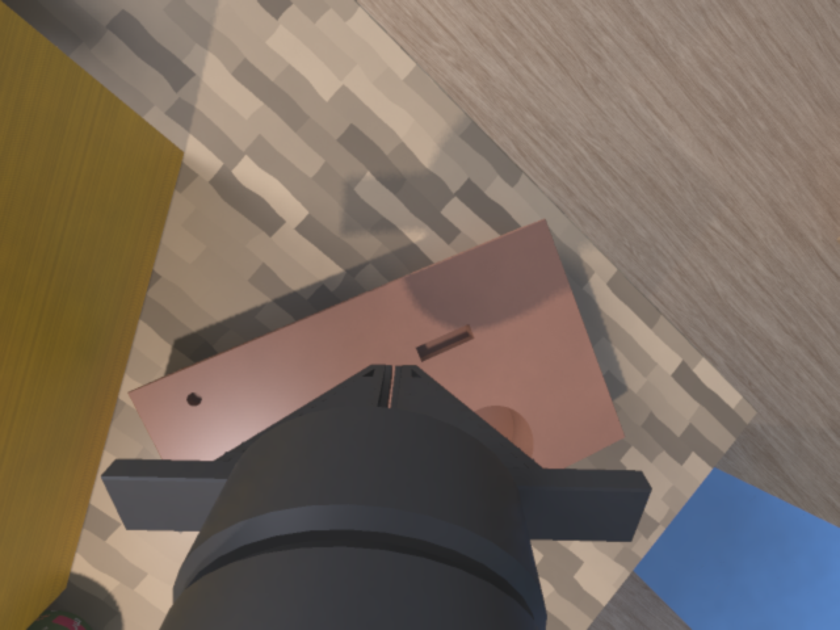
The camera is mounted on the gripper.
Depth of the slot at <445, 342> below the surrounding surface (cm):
1.0
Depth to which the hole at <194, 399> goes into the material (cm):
0.6
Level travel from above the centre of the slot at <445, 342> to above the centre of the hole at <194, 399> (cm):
12.2
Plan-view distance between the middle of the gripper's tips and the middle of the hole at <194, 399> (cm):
9.0
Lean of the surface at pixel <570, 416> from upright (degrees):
90
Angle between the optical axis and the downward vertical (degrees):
10
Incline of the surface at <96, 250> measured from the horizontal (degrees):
90
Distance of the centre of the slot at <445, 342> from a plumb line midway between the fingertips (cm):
3.2
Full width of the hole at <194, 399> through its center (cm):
0.7
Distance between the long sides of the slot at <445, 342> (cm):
0.8
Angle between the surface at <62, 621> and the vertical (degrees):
18
